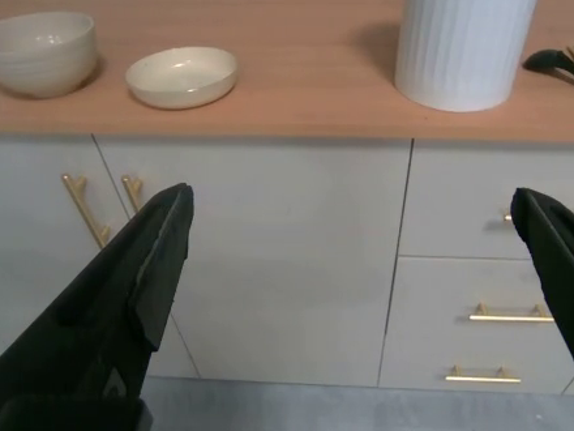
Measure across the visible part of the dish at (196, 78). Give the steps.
Actual size: about 12.2 cm
Edges: (125, 78), (236, 78)
Size in the image = 236 - 125 = 111 px
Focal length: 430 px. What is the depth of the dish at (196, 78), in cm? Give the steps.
Depth = focal length * actual size / size in the image = 430 * 12.2 / 111 = 47.3 cm
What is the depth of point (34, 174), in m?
0.51
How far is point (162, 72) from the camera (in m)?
0.51
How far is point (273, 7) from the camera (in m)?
0.75
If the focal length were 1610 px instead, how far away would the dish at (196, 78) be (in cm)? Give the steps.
Depth = focal length * actual size / size in the image = 1610 * 12.2 / 111 = 177.0 cm
